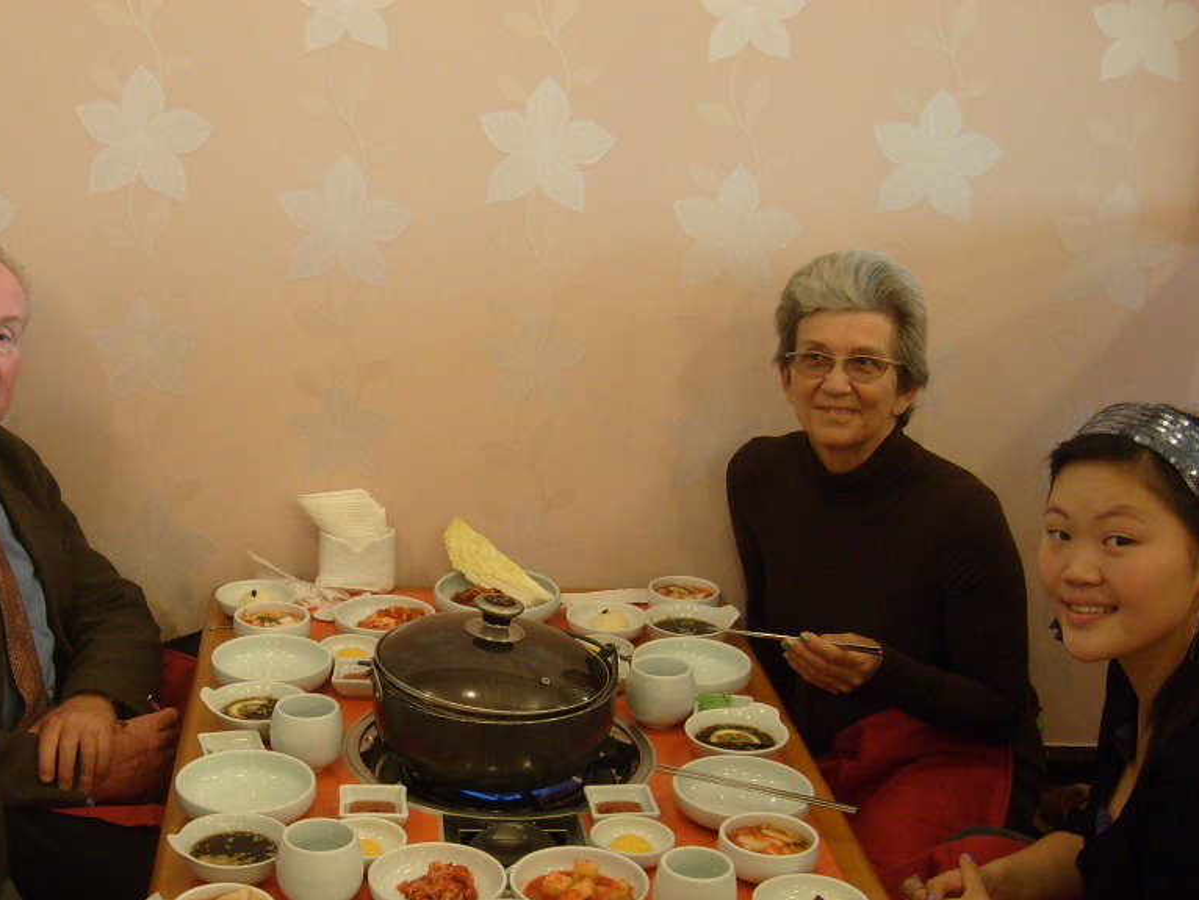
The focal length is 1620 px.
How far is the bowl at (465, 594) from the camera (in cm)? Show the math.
Opposite edges: (434, 587), (560, 600)
Real span ≈ 17.7 cm
Apparent span = √((560 − 434)² + (600 − 587)²) = 127 px
Depth = focal length × real span / apparent span = 1620 × 17.7 / 127 = 225.8 cm
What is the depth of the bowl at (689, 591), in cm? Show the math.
Opposite edges: (647, 589), (721, 591)
Real span ≈ 10.4 cm
Apparent span = √((721 − 647)² + (591 − 589)²) = 74 px
Depth = focal length × real span / apparent span = 1620 × 10.4 / 74 = 227.7 cm
